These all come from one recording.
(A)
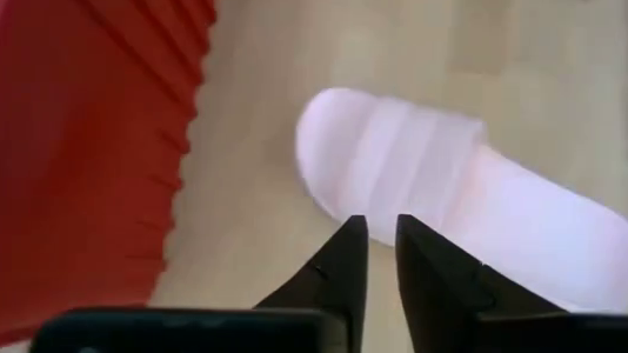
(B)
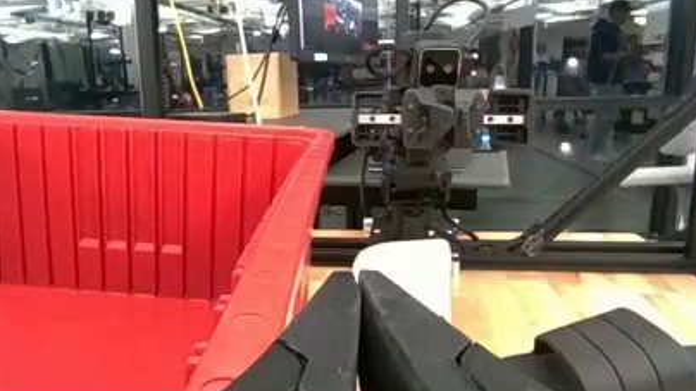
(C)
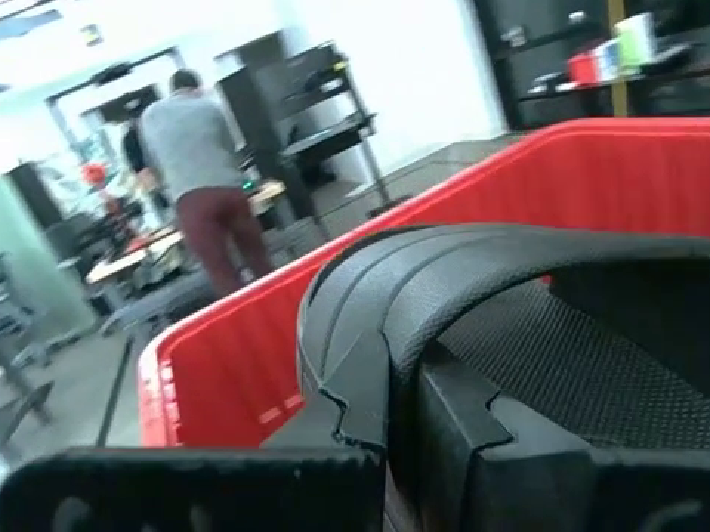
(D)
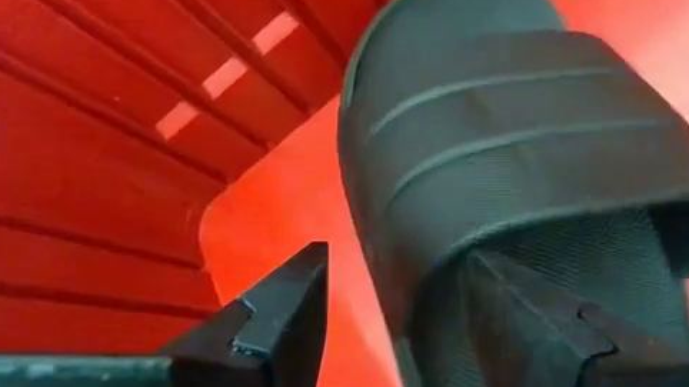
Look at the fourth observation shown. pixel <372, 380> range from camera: 20 cm
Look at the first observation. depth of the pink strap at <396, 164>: 24 cm
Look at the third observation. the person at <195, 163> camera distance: 263 cm
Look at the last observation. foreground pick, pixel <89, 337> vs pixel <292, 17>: pixel <89, 337>
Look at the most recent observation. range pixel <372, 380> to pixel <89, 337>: 11 cm
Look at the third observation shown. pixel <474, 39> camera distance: 498 cm
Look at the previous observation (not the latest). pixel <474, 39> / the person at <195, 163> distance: 362 cm
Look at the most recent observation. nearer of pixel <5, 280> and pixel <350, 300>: pixel <5, 280>
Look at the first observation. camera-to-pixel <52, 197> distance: 18 cm
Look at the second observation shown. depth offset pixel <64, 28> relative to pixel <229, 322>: 399 cm
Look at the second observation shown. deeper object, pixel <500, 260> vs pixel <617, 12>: pixel <617, 12>
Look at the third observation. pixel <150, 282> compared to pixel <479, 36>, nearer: pixel <150, 282>
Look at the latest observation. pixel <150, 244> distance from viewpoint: 23 cm
